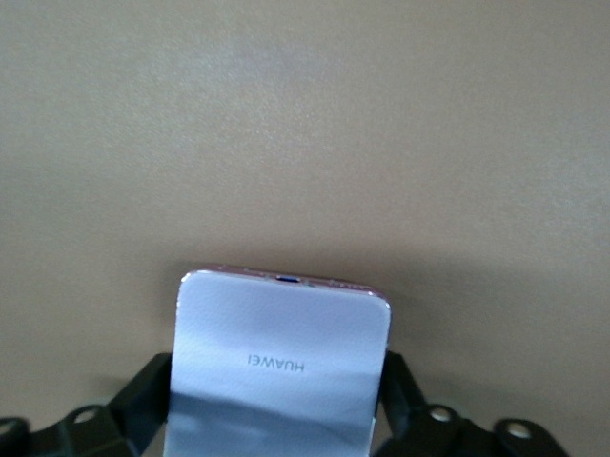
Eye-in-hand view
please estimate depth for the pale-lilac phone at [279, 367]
About 13 cm.
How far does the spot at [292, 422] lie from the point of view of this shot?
About 13 cm.
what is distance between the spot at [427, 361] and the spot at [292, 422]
About 6 cm.
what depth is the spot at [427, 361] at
About 15 cm.
